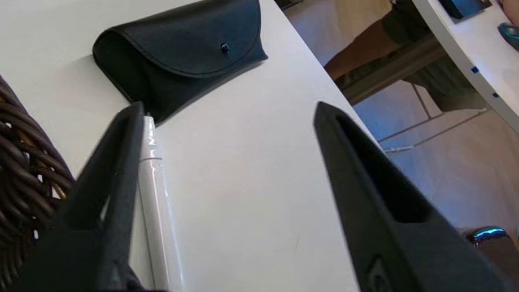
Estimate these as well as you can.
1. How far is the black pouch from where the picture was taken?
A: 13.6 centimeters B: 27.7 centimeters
B
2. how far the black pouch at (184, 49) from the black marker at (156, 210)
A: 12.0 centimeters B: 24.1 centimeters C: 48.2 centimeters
A
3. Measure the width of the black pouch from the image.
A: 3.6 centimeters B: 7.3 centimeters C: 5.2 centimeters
B
